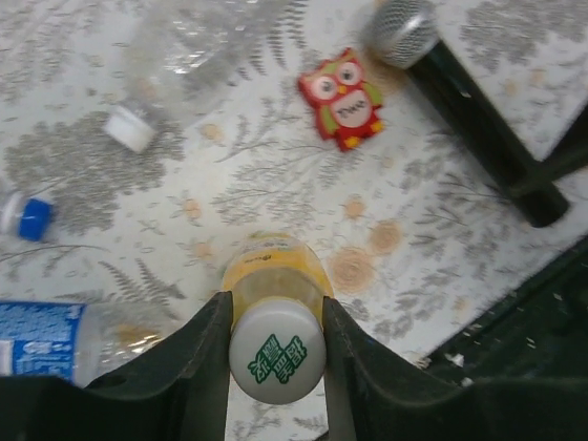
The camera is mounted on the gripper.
### Farther one, the bottle seen at 275,277 or the red owl sticker?
The red owl sticker

### Before I do anything, I need to know how wide the red owl sticker is.
About 5.2 cm

### Give the depth of the black microphone relative to the camera.
About 29.7 cm

### The bottle seen at 275,277 and the black microphone seen at 401,36: distance?
About 23.4 cm

